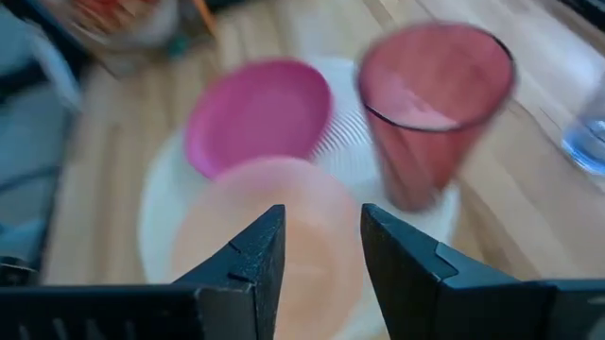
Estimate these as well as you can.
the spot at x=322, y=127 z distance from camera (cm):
35.9
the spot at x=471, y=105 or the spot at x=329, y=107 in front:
spot at x=471, y=105
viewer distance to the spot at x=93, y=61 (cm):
59.2
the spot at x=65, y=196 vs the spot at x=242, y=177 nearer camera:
spot at x=242, y=177
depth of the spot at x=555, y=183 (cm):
28.5
